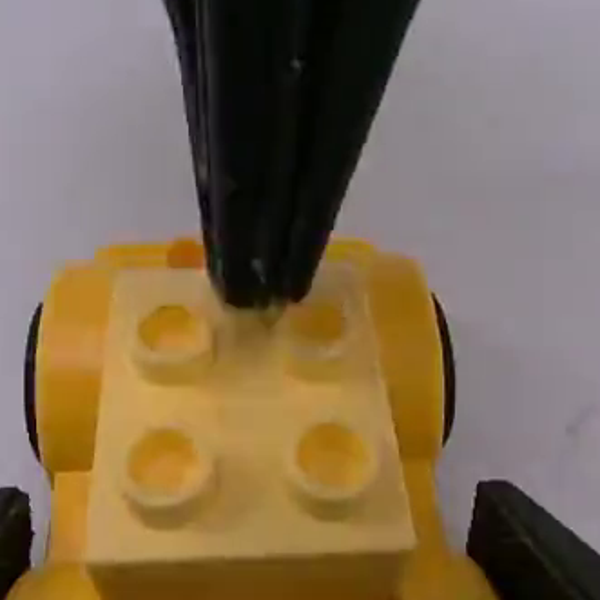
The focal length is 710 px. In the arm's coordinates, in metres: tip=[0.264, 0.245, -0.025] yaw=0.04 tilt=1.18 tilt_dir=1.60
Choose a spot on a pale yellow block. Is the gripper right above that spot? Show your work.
Pale yellow block: pixel (254, 443)
Where the gripper would land: (261, 528)
Gap right in the image ≈ -0.001 m
Gap up in the image ≈ 0.000 m
Image right, in the arm's axes = (cos(yaw), sin(yaw)) = (cos(0.04), sin(0.04)) = (0.999, 0.040)
Image up, in the arm's axes = (-sin(yaw), cos(yaw)) = (-0.040, 0.999)
Move = gap right · image right + gap up · image up = -0.001 · (0.999, 0.040) + 0.000 · (-0.040, 0.999) = (-0.001, 0.000) m
Target = tip + move = (0.264, 0.245) + (-0.001, 0.000) = (0.263, 0.245) m
Distance to move = √((-0.001)² + 0.000²) = 0.001 m
Lined up (within 0.02 m)? 0.001 < 0.02, so yes
